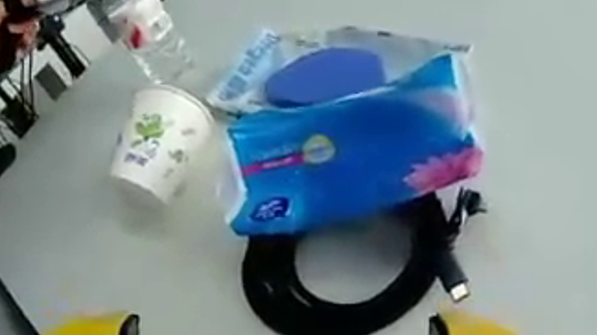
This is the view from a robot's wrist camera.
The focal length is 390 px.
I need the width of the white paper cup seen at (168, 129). 5.6 cm or so.
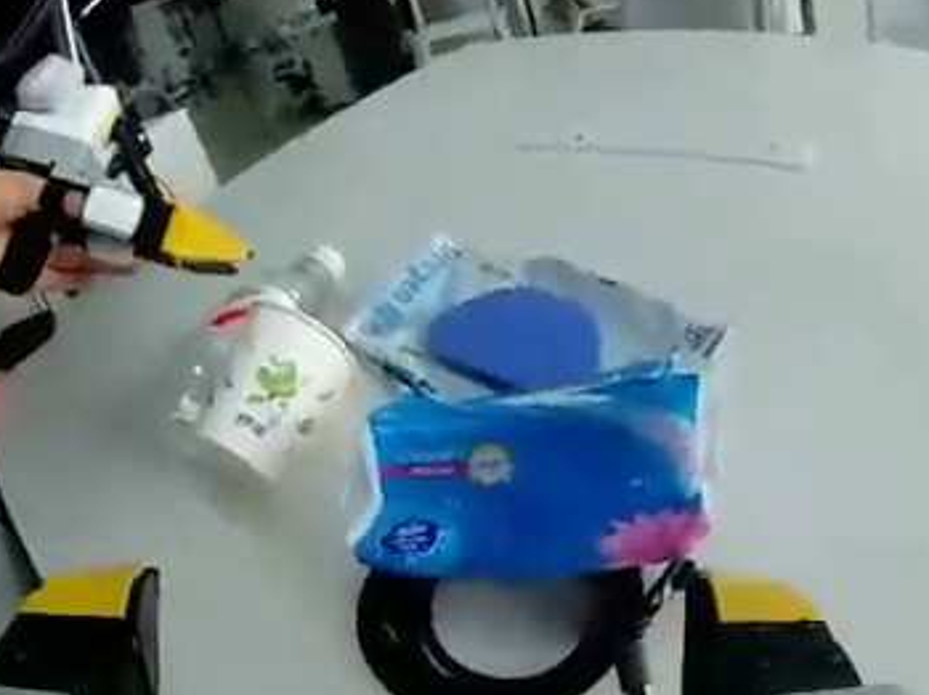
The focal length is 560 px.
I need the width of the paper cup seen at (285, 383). 5.8 cm or so.
